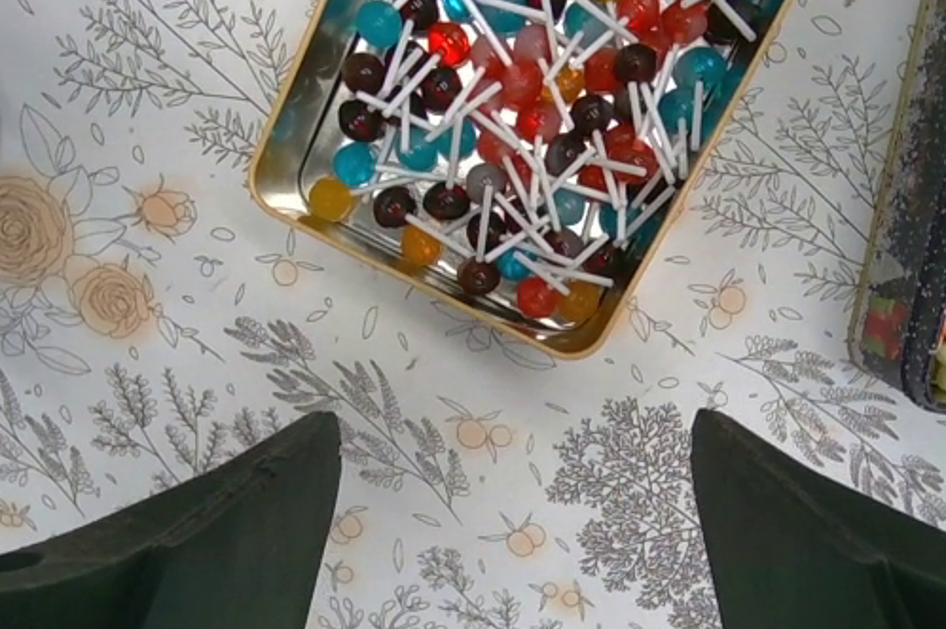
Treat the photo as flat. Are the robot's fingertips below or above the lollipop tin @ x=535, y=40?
below
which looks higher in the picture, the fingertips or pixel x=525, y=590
the fingertips
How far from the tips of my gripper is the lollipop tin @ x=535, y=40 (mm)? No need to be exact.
141 mm
